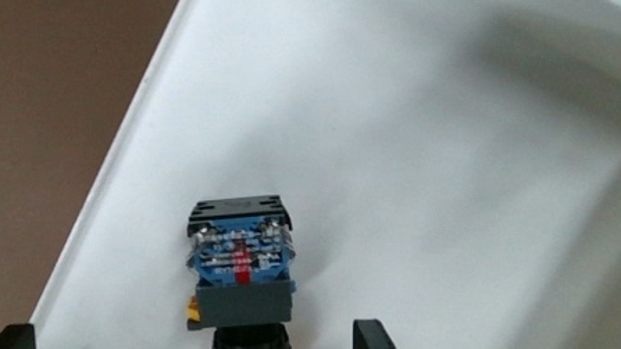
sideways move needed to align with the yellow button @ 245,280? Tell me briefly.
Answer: Best guess: 17 millimetres right.
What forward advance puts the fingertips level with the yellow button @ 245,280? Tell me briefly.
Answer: Estimated 44 millimetres.
